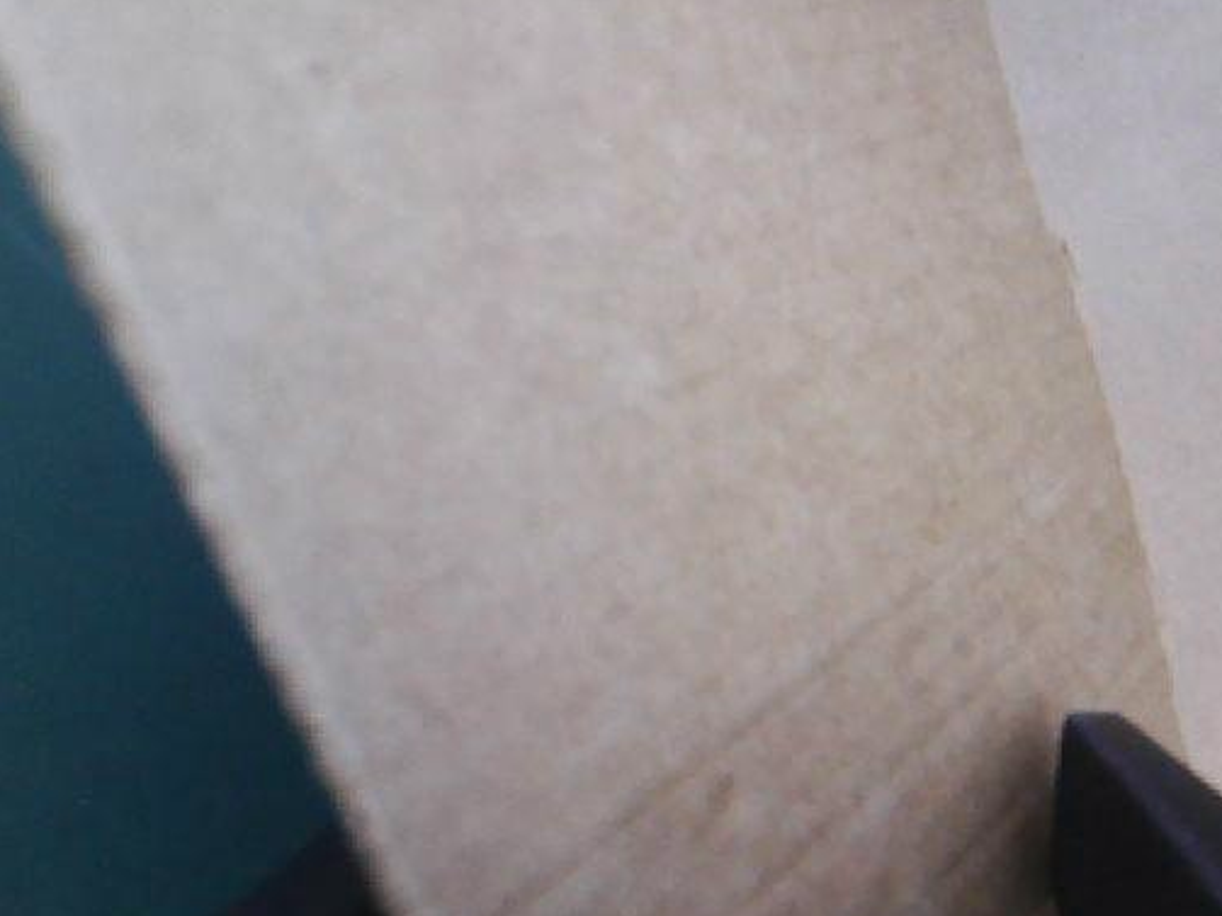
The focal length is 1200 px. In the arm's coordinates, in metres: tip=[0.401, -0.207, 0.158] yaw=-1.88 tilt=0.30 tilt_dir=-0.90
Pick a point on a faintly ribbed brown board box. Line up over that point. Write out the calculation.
Faintly ribbed brown board box: pixel (679, 460)
Spot straight below the gripper: (778, 811)
Offset right in the image: about -0.012 m
Offset up in the image: about 0.038 m
Image right, in the arm's axes = (cos(yaw), sin(yaw)) = (cos(-1.88), sin(-1.88)) = (-0.304, -0.953)
Image up, in the arm's axes = (-sin(yaw), cos(yaw)) = (0.953, -0.304)
Move = offset right * image right + offset up * image up = -0.012 * (-0.304, -0.953) + 0.038 * (0.953, -0.304) = (0.040, 0.000) m
Target = tip + move = (0.401, -0.207) + (0.040, 0.000) = (0.441, -0.207) m
Distance to move = sqrt(0.040^2 + 0.000^2) = 0.040 m
Lined up already (within 0.02 m)? 0.040 >= 0.02, so no
